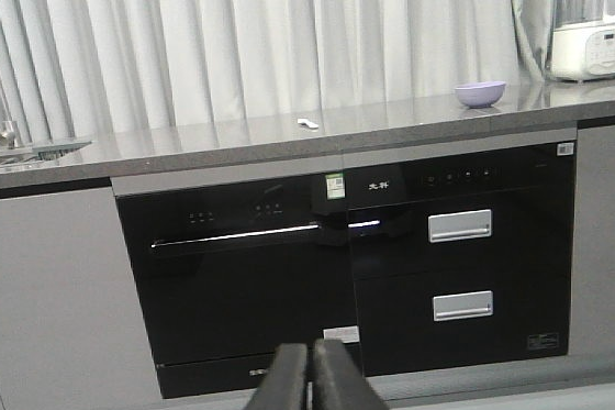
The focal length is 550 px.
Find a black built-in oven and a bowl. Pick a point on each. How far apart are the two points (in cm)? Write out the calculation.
Black built-in oven: at (426, 263), depth ~ 147.6 cm
Bowl: at (476, 93), depth ~ 143.1 cm
Difference in the image plane ~ 45.9 cm
Depth difference = 147.6 - 143.1 = 4.5 cm
Total distance = sqrt(difference in the image plane**2 + depth difference**2) = sqrt(45.9**2 + 4.5**2) = 46.1 cm
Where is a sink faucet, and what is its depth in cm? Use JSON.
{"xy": [7, 137], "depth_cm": 178.8}
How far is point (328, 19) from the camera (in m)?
1.847
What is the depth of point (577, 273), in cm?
149.0
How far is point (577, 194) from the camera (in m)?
1.416
